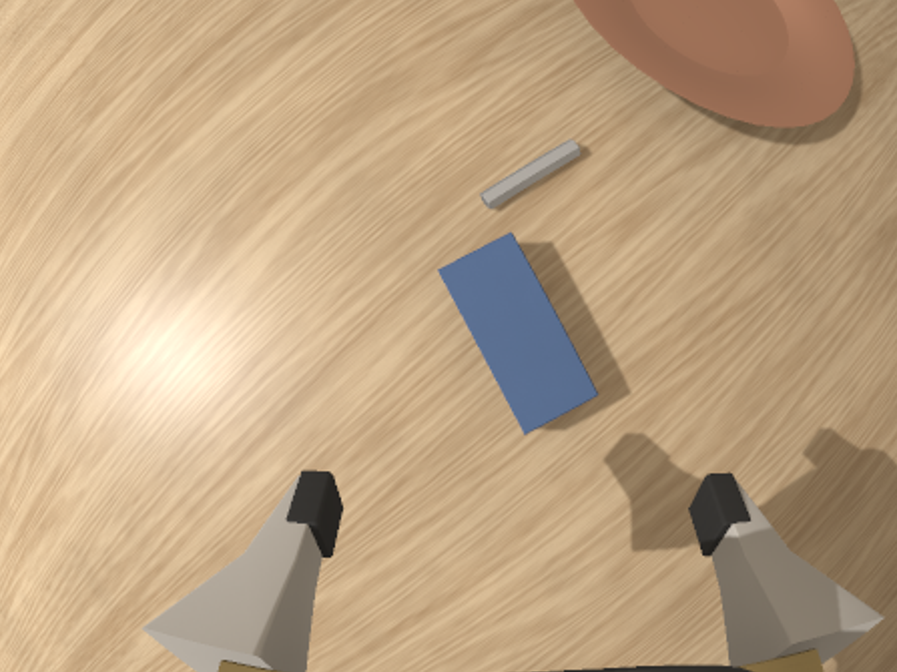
Prompt: Is the gripper's aim off the driver bit at <530, 173> by no more than 2 centimetres?
Response: No.

Prompt: In order to align with the plate at <731, 45>, should the arm translate left or right? Answer in a sentence.
Response: To grasp the plate at <731, 45>, the jaws have to slide right.

Prompt: Left of the end effector or right of it, where's the spot at pixel <458, 199>? Answer in a sentence.
Response: The lateral correction needed for the spot at pixel <458, 199> is to the left.

